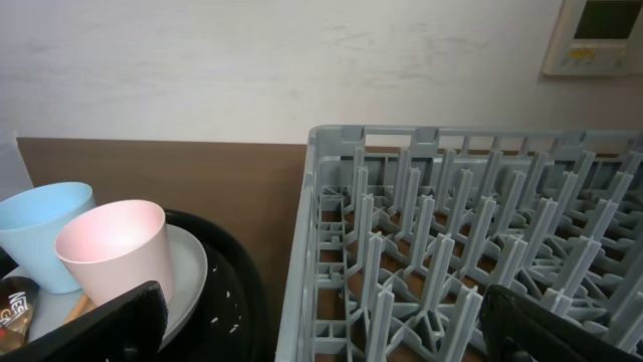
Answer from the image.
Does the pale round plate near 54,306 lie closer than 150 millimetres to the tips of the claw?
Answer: no
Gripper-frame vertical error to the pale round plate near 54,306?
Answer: 149 millimetres down
